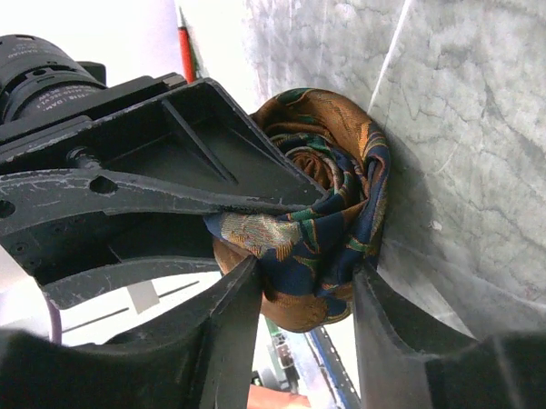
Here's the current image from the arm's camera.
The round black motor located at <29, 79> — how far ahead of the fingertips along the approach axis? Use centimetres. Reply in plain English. Depth-wise, along the approach, the round black motor located at <29, 79> lies in front of the fingers by 8.8 cm.
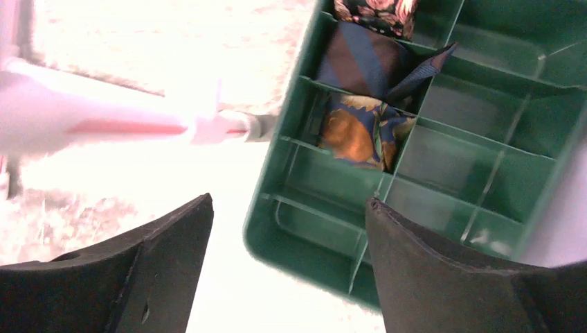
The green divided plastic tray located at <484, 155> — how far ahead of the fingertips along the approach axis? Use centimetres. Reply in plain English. Depth-wise, along the approach, the green divided plastic tray located at <484, 155> lies in front of the fingers by 13.3 cm.
